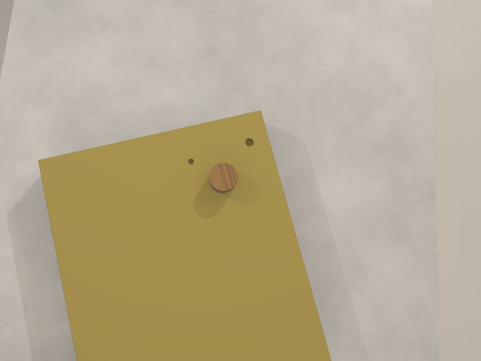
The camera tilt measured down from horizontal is 78 deg.
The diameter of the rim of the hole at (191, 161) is 0.004 meters.
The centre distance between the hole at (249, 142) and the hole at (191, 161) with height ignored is 0.048 meters.
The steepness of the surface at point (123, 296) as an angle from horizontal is 0 deg.
